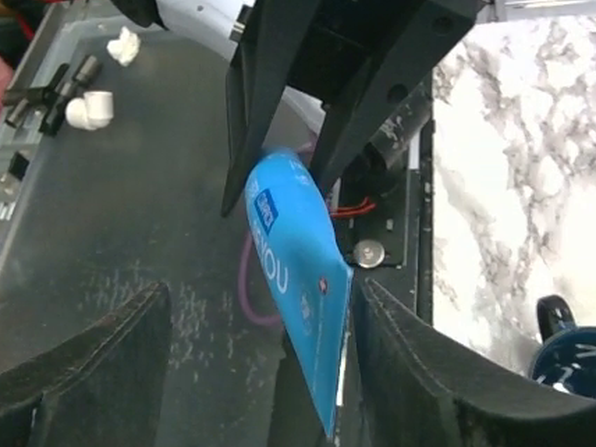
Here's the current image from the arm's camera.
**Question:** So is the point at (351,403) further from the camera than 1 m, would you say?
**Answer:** No

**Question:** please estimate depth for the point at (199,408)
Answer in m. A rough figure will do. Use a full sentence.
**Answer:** The range from the camera to the point at (199,408) is 0.51 m.

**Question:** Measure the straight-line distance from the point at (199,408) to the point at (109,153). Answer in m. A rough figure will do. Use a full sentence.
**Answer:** The Euclidean distance from the point at (199,408) to the point at (109,153) measures 0.35 m.

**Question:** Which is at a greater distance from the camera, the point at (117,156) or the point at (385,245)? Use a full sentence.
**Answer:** Depth comparison of the point at (117,156) and the point at (385,245): the farther is the point at (117,156).

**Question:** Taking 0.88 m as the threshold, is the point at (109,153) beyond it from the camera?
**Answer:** No

